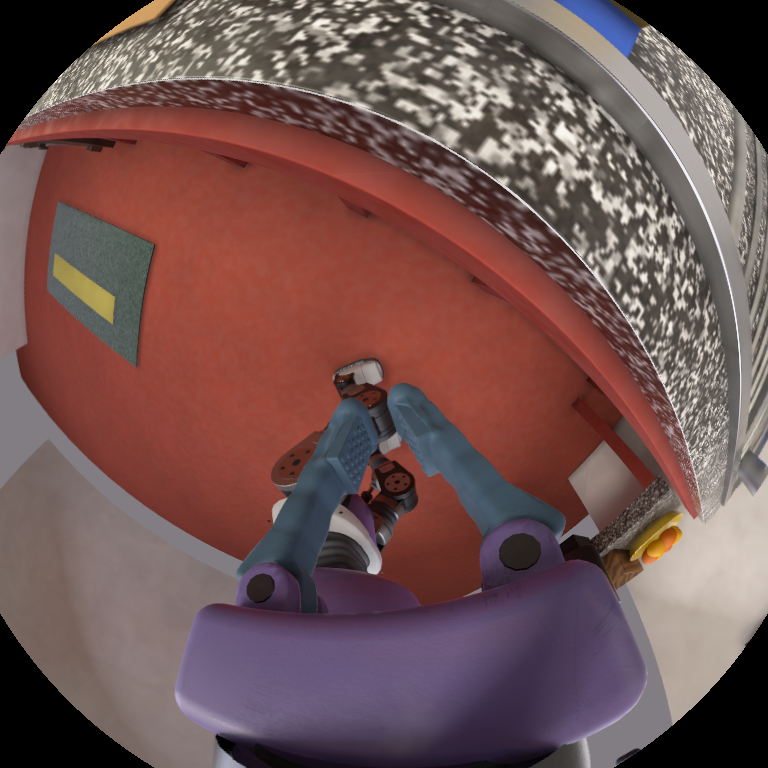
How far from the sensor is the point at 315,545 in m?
0.078

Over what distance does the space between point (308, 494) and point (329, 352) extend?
0.996 m

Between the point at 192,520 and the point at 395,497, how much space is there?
208.8 cm

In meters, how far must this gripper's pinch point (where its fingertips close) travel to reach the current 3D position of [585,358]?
0.153

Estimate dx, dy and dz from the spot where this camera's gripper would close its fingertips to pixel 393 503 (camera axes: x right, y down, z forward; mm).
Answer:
(32, 379, 696)

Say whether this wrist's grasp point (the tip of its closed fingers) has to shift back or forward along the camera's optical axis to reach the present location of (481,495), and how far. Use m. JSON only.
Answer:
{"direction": "back", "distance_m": 0.070}

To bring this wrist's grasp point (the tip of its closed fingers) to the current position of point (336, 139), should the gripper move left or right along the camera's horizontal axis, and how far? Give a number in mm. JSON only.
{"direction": "left", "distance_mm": 23}

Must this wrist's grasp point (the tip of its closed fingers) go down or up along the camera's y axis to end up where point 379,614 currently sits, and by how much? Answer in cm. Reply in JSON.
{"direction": "down", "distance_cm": 2.4}

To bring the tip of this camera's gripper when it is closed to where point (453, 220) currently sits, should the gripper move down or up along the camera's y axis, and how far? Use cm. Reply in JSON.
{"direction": "up", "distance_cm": 9.9}

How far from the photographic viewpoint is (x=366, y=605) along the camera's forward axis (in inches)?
11.89

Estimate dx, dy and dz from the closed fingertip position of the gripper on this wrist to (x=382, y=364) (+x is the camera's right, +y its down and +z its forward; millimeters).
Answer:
(-5, -93, 937)

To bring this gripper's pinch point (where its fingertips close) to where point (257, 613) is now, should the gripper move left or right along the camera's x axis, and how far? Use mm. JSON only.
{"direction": "left", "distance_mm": 25}

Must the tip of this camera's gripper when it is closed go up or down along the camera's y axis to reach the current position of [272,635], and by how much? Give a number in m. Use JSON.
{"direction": "down", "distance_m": 0.030}

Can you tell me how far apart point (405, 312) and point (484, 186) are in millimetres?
920

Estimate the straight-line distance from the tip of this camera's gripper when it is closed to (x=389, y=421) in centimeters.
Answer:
60.2

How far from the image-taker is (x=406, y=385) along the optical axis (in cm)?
12.1

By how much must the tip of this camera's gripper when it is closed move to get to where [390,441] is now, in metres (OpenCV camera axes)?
(0.030, 0.238, 1.037)

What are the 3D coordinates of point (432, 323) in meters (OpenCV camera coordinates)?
(0.184, -0.229, 0.994)

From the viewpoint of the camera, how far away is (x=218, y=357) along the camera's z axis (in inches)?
41.66

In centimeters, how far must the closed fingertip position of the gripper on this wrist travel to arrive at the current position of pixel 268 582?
9.5
